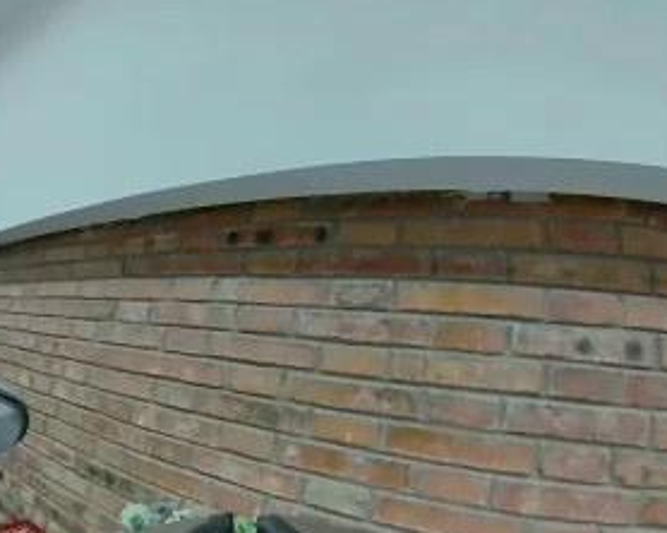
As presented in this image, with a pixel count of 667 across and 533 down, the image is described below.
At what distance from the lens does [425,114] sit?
0.593 meters

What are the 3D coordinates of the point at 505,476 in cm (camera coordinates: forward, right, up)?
(50.8, 28.5, -31.2)

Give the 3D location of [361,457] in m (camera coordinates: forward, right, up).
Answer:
(0.569, 0.058, -0.318)

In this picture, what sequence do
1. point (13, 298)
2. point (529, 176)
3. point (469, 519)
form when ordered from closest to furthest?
point (469, 519)
point (529, 176)
point (13, 298)

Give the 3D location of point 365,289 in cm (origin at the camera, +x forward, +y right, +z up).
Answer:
(67.6, 6.0, -4.1)

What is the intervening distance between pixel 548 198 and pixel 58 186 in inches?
46.73

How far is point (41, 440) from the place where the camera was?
0.783m

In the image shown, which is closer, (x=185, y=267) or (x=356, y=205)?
(x=356, y=205)

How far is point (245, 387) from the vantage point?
66.8 cm

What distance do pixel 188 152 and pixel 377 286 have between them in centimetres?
47.3

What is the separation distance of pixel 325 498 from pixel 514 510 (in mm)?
313

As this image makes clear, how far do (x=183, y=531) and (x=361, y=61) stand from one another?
0.747m

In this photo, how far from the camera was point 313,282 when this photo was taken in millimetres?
707

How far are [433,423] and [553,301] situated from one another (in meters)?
0.282

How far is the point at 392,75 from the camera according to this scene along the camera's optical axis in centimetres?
63.4

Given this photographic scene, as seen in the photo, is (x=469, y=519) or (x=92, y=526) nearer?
(x=469, y=519)

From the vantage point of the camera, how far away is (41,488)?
726 millimetres

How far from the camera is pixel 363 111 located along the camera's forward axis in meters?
0.625

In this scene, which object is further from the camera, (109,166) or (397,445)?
(109,166)

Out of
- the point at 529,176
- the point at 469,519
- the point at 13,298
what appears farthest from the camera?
the point at 13,298

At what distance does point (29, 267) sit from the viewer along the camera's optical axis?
1063 mm

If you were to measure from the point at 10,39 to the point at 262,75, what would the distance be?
260.6cm

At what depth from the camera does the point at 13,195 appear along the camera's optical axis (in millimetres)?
964
